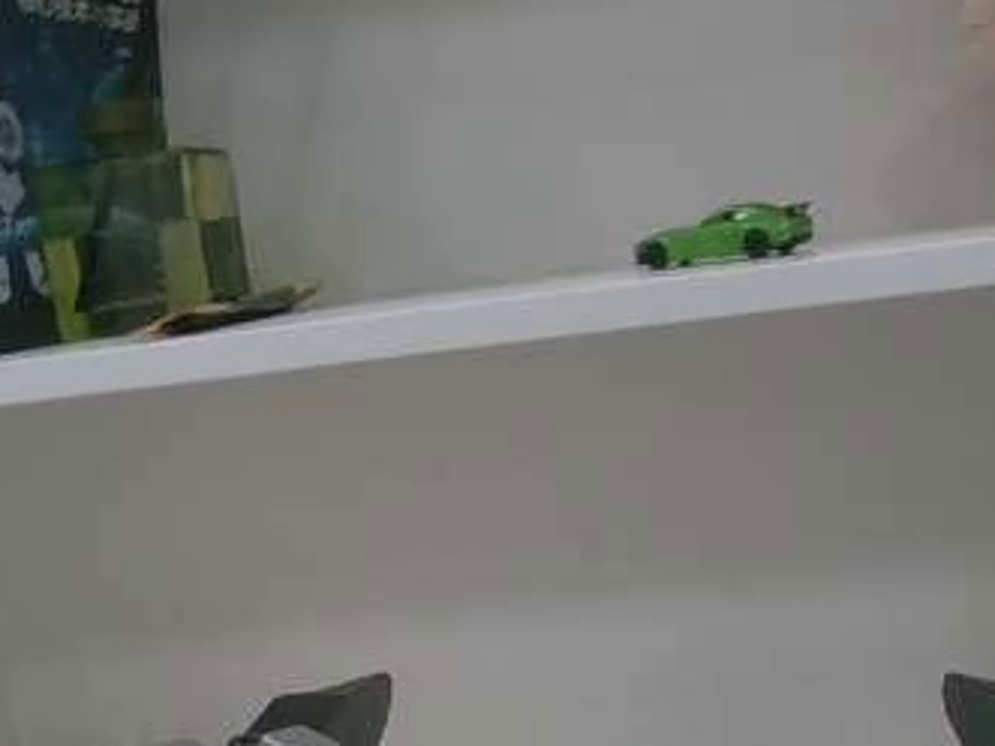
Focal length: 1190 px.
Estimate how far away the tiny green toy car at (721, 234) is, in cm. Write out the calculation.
Real size ~ 7.9 cm
Endpoints: (639, 245), (812, 223)
Size in the image = sqrt((812 - 639)**2 + (245 - 223)**2) = 174 px
Distance from the camera = focal length * real size / size in the image = 1190 * 7.9 / 174 = 54.0 cm
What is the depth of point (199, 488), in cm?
74.9
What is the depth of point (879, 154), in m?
0.68
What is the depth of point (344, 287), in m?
0.72
